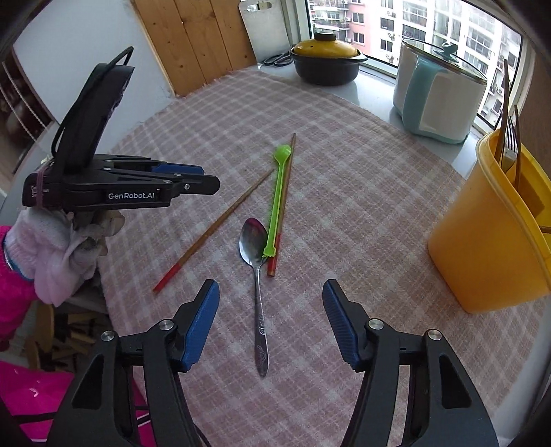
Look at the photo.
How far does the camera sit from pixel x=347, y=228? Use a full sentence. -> Seen from the camera, pixel x=347, y=228 lies at a depth of 8.8 inches.
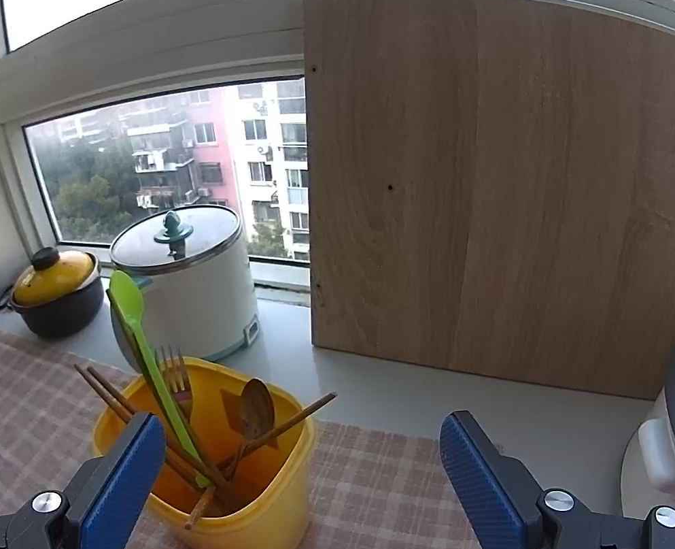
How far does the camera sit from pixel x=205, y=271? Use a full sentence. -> Seen from the camera, pixel x=205, y=271 lies at a depth of 17.4 inches.
